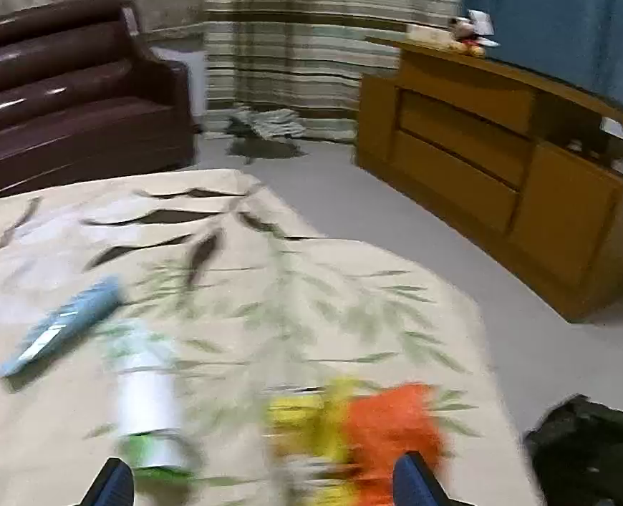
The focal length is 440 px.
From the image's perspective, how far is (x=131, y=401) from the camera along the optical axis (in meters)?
0.151

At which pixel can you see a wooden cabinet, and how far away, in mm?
[514, 173], 1373 mm

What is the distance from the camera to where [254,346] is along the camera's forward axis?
0.710ft

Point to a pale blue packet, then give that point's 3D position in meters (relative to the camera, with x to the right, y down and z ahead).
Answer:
(63, 331), at (-0.129, 0.036, 0.202)

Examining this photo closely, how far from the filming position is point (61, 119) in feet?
5.844

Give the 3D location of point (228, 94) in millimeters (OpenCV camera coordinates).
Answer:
(-443, -932, 2394)

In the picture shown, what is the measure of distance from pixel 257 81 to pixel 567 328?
1.896 meters

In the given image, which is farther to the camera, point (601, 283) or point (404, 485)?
point (601, 283)

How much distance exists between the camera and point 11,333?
207mm

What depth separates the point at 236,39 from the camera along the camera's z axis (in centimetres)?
220.7

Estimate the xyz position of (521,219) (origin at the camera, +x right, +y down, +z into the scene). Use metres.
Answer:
(0.714, -0.146, 1.385)

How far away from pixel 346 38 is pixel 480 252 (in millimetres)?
1387

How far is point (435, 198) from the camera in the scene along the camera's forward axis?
1.767 meters

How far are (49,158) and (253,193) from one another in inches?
61.24

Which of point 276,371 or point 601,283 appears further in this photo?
point 601,283

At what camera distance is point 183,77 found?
1905mm

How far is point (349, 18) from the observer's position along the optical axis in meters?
2.154

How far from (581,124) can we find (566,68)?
42.8cm

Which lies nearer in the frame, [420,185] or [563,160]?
[563,160]
